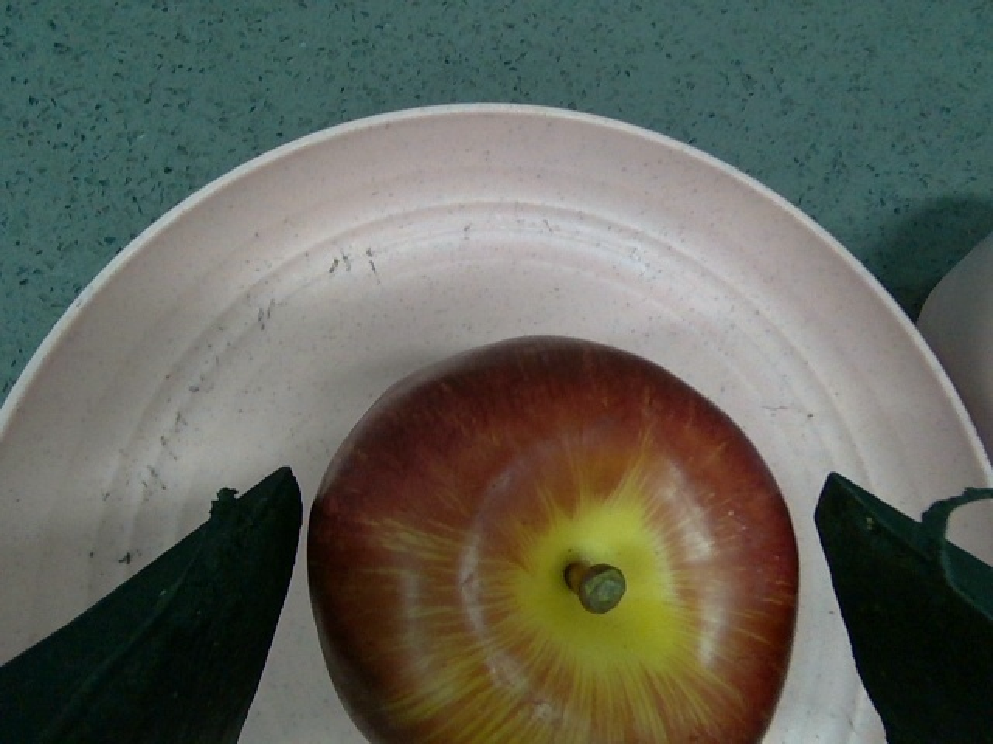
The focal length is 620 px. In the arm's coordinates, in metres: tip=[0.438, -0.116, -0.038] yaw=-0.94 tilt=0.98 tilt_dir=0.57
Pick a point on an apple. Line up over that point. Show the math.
Apple: pixel (553, 543)
Going straight down, the gripper lands at: (557, 493)
Offset right in the picture ≈ -0.004 m
Offset up in the picture ≈ -0.012 m
Picture right, in the arm's axes = (cos(yaw), sin(yaw)) = (cos(-0.94), sin(-0.94)) = (0.590, -0.808)
Picture up, in the arm's axes = (-sin(yaw), cos(yaw)) = (0.808, 0.590)
Move = offset right × picture right + offset up × picture up = -0.004 × (0.590, -0.808) + (-0.012) × (0.808, 0.590) = (-0.012, -0.004) m
Target = tip + move = (0.438, -0.116) + (-0.012, -0.004) = (0.426, -0.120) m
Distance to move = √((-0.012)² + (-0.004)²) = 0.013 m
Lined up before the move (within 0.02 m)? 0.013 < 0.02, so yes
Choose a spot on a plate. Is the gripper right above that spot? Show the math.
Plate: pixel (388, 244)
Going straight down, the gripper lands at: (557, 493)
Offset right in the picture ≈ -0.035 m
Offset up in the picture ≈ 0.075 m
Picture right, in the arm's axes = (cos(yaw), sin(yaw)) = (cos(-0.94), sin(-0.94)) = (0.590, -0.808)
Picture up, in the arm's axes = (-sin(yaw), cos(yaw)) = (0.808, 0.590)
Move = offset right × picture right + offset up × picture up = -0.035 × (0.590, -0.808) + 0.075 × (0.808, 0.590) = (0.040, 0.073) m
Target = tip + move = (0.438, -0.116) + (0.040, 0.073) = (0.478, -0.043) m
Distance to move = √(0.040² + 0.073²) = 0.083 m
Lined up (within 0.02 m)? 0.083 ≥ 0.02, so no
